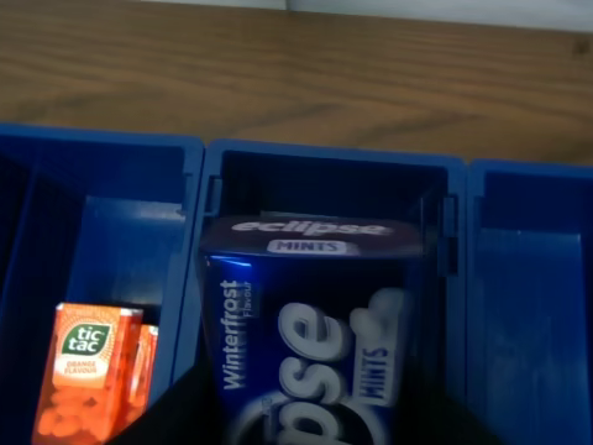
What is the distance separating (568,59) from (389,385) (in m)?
0.27

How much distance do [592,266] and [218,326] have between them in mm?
219

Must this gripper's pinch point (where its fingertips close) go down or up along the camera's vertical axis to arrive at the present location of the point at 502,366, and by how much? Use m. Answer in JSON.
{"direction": "down", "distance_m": 0.044}

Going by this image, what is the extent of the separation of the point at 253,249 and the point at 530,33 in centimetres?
27.3

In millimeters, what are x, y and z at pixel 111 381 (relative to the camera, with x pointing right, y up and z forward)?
(-84, -73, 188)

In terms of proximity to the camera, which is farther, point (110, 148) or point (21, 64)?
point (21, 64)

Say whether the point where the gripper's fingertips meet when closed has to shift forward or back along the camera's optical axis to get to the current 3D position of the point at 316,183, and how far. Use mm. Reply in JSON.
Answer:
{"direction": "forward", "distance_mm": 79}

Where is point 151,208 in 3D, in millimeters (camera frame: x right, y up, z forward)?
(-82, 8, 234)

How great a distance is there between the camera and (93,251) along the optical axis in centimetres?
22.8

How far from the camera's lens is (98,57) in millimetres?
264

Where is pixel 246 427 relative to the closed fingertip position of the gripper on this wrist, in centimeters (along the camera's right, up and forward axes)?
(-1.4, -0.6, -2.6)

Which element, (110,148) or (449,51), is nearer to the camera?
(110,148)

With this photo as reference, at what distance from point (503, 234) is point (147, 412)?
0.689 ft

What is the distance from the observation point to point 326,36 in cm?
26.0

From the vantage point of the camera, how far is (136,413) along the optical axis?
6.4 centimetres

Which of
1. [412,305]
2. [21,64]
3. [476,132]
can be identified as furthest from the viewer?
[21,64]

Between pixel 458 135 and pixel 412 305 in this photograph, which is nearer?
pixel 412 305

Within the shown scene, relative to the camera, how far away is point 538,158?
0.769 ft

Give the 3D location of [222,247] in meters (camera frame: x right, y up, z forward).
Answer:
(-0.012, -0.004, 0.070)

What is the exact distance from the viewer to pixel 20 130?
0.17 metres

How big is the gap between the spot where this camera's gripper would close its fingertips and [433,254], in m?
0.08

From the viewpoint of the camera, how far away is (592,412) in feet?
0.64

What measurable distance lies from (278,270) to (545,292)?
0.662 feet

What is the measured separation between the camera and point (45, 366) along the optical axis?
204 mm

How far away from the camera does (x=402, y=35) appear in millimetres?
258

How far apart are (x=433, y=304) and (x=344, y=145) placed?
0.12m

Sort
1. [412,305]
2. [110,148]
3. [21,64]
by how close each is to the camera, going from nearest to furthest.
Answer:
[412,305]
[110,148]
[21,64]
